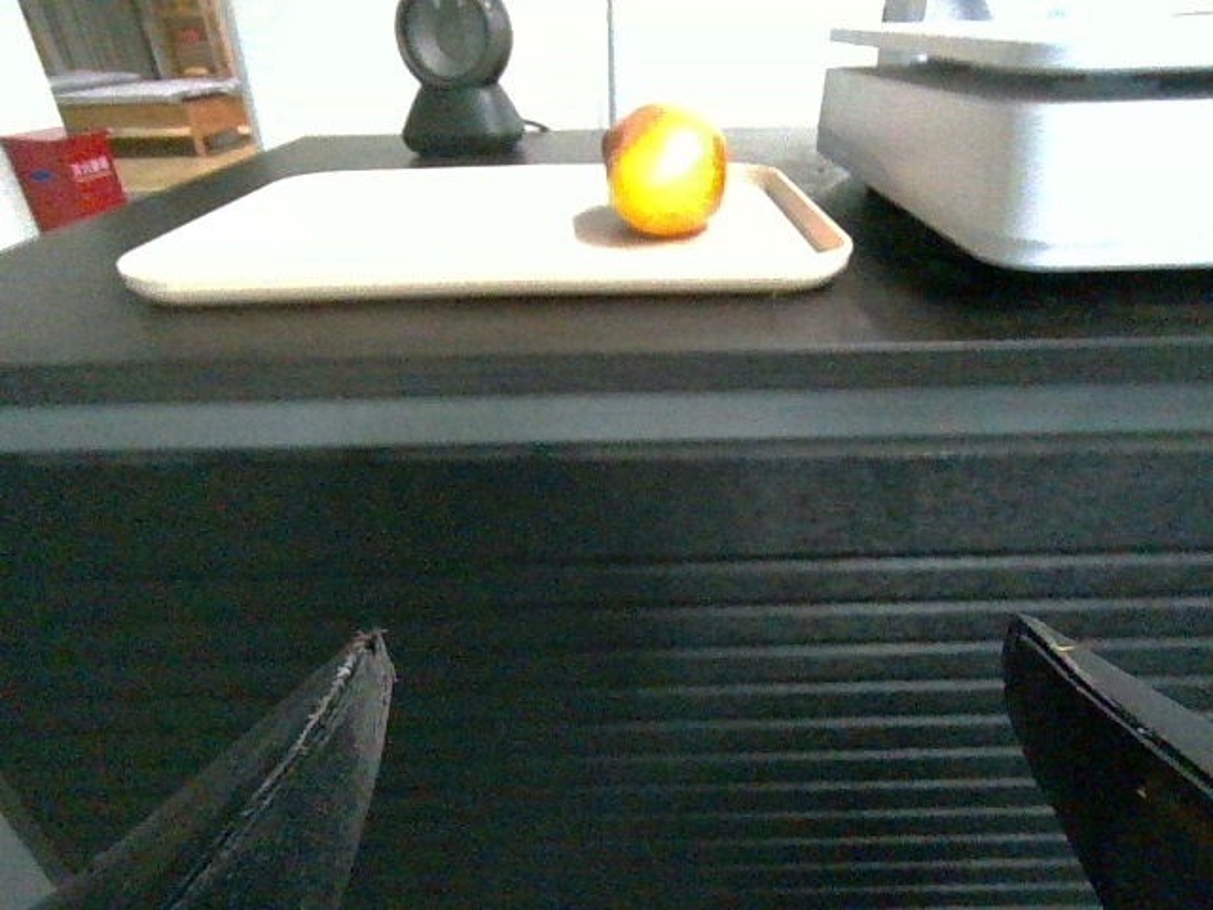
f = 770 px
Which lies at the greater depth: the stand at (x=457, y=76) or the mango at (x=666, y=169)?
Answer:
The stand
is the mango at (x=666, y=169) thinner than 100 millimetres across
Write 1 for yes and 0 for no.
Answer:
1
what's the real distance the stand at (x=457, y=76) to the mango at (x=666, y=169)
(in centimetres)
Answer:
35.5 centimetres
